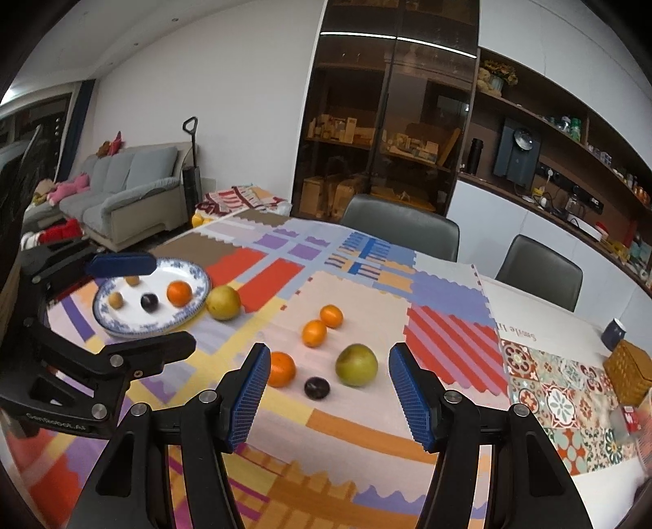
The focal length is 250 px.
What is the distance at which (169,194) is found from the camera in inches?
66.28

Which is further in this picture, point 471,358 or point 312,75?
point 312,75

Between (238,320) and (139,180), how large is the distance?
244.2cm

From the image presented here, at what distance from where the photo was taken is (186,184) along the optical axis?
5.435 ft

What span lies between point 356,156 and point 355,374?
1246 millimetres

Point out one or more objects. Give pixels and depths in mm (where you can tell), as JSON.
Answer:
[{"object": "yellow pear", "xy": [223, 302], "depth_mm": 308}, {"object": "dark blue mug", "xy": [615, 333]}, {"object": "blue-and-white patterned china plate", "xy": [122, 326], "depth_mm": 256}, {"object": "floral tile-patterned mat", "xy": [562, 403]}, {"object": "small dark plum", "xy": [316, 388], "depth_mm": 243}, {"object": "green-brown apple-like fruit", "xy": [356, 364], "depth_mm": 256}]

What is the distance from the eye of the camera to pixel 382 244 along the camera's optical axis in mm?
669

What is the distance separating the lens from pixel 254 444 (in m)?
0.195

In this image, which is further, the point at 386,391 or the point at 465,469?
the point at 386,391

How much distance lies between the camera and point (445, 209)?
1.089m

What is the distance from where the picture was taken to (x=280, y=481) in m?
0.167

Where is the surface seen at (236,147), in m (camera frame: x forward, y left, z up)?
(1.645, 0.716, 1.029)

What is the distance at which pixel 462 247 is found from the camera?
1069 mm

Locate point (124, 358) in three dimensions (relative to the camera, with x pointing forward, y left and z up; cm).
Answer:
(8.3, 9.4, -3.6)

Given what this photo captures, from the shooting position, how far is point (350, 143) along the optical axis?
3.881ft

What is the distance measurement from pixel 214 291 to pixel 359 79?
1.321 meters

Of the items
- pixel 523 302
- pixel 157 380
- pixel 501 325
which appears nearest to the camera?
pixel 157 380

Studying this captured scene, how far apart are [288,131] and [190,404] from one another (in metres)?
1.784
